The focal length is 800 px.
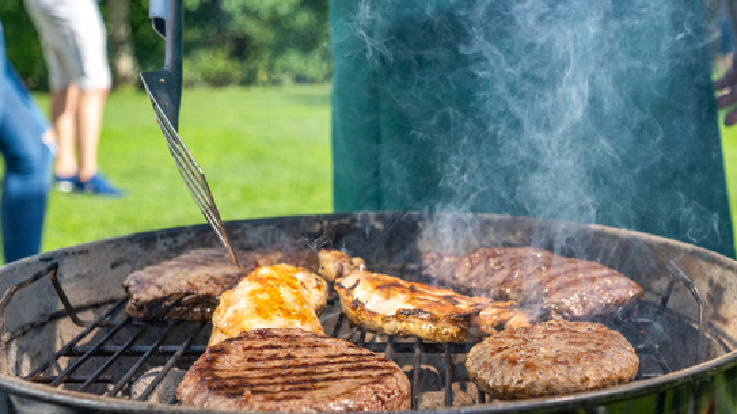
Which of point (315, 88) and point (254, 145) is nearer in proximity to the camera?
point (254, 145)

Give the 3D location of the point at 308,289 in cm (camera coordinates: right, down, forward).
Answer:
(-17, 23, 220)

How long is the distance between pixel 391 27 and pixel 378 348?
3.94 feet

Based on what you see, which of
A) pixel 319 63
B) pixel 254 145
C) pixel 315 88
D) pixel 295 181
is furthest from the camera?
pixel 315 88

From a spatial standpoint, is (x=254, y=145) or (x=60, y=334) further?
(x=254, y=145)

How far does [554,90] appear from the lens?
2.71 metres

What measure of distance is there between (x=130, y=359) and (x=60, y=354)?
276 mm

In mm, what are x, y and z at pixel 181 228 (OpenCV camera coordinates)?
(-607, 71, 2586)

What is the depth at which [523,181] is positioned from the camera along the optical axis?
2.74 metres

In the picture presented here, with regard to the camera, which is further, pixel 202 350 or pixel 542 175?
pixel 542 175

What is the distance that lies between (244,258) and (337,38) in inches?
39.3

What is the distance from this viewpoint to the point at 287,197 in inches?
323

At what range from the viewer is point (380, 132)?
2.97 meters

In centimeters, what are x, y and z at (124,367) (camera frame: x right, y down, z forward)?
(-65, 43, 211)

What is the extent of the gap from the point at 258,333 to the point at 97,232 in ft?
17.9

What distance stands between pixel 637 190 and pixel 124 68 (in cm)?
1753

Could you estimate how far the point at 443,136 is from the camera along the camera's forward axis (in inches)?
113

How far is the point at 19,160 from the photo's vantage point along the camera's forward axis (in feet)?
13.6

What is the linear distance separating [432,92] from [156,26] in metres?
1.21

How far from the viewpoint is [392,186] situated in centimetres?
296

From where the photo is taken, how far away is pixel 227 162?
33.5 ft

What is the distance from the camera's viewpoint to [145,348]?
2009mm

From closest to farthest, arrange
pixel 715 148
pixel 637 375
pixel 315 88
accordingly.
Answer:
pixel 637 375, pixel 715 148, pixel 315 88
